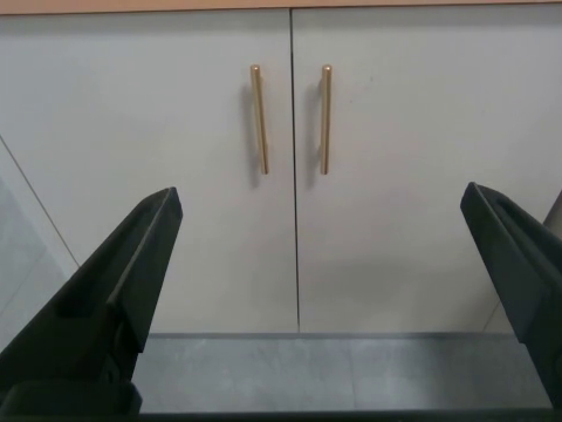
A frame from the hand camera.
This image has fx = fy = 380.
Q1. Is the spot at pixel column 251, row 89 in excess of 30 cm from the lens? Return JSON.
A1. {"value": true}

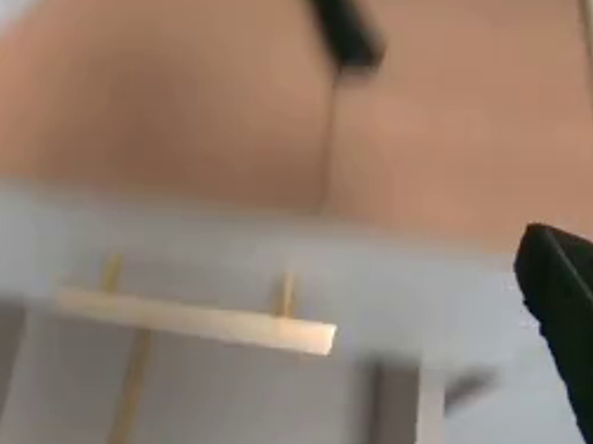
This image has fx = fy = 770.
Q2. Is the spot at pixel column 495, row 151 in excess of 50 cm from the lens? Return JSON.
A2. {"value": false}

